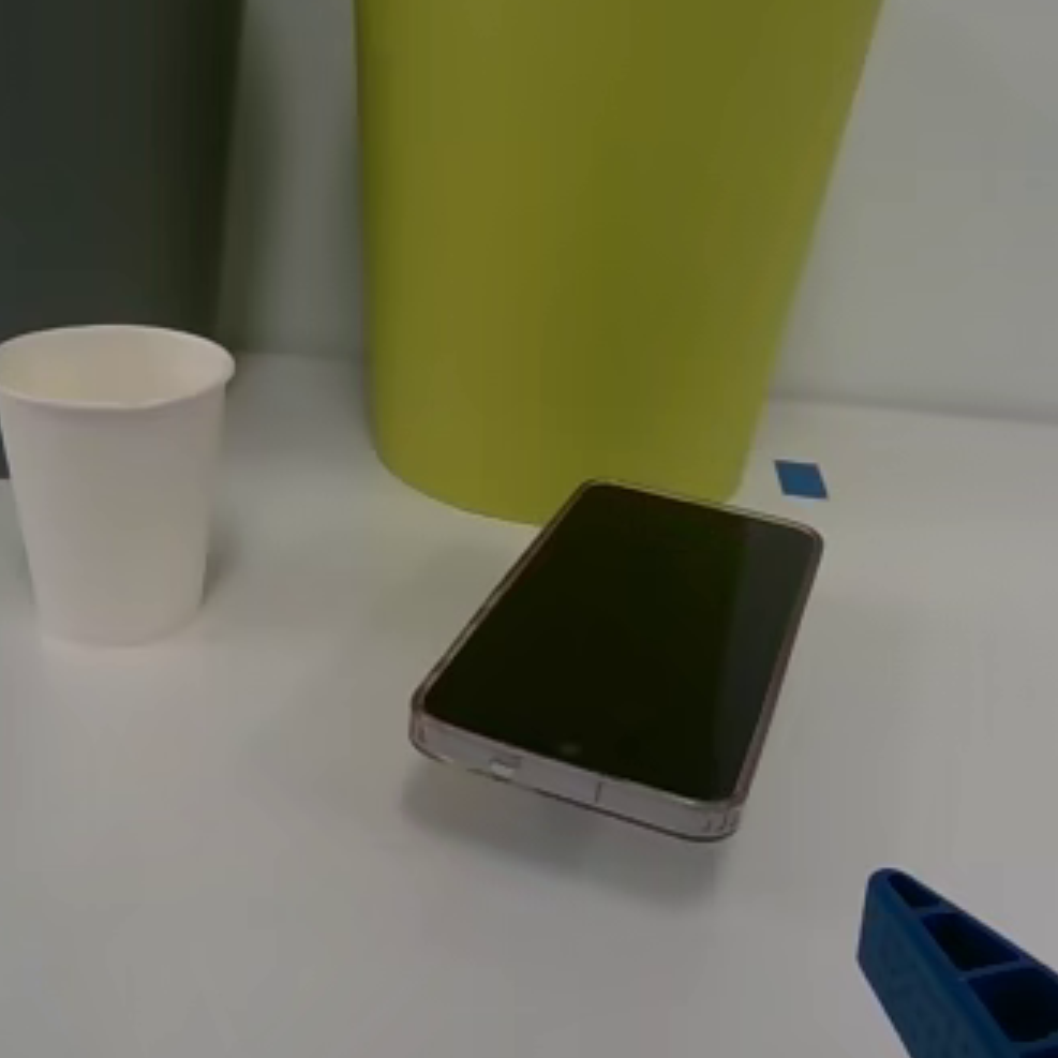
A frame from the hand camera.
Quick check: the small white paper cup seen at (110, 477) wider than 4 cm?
Yep.
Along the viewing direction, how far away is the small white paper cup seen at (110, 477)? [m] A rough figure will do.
0.35
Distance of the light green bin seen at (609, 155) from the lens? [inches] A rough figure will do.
16
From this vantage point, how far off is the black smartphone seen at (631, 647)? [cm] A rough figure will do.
33
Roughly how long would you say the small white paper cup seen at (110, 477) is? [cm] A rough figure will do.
10
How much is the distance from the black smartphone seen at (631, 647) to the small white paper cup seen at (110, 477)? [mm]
150
